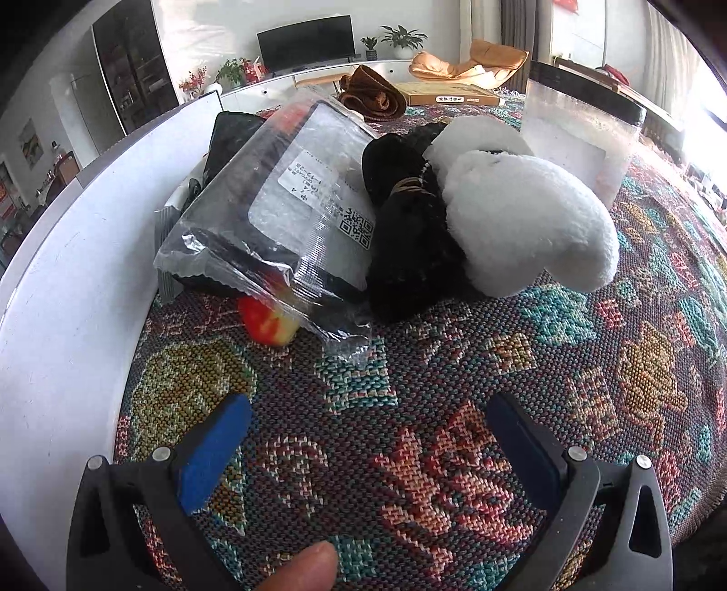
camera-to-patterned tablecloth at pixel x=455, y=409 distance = 4 in
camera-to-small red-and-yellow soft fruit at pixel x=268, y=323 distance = 5 in
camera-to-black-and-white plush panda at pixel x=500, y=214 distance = 4 in
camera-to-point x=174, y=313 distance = 6 in
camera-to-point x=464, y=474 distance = 4 in
